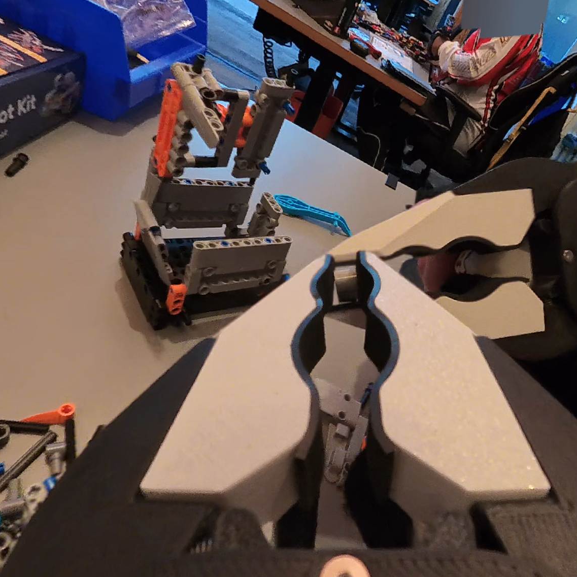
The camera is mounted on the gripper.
Less than 0.14 metres between the lens and the grey table at (18, 289)? Answer in JSON.
Answer: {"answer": false}
how far away is the spot at (234, 75) from the camera in this shot
(in m) Answer in JSON.
Answer: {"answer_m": 2.723}
Please estimate how far the spot at (110, 495) lies from the grey table at (18, 289). (in m) Answer in JSON.
Answer: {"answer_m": 0.255}
Work out how far the spot at (256, 120) is from the camera's viewpoint. (in m) Answer in JSON.
Answer: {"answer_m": 0.273}
Is the distance from the camera to the spot at (110, 495) greater than the distance to the spot at (285, 354)? Answer in JSON.
Answer: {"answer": false}
Out of the spot at (56, 140) and the spot at (507, 121), which is closer in? Answer in JSON.
Answer: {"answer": "spot at (56, 140)"}
I want to know how far the spot at (308, 288) is from the camera. (in m) Answer in JSON.
Answer: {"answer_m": 0.112}
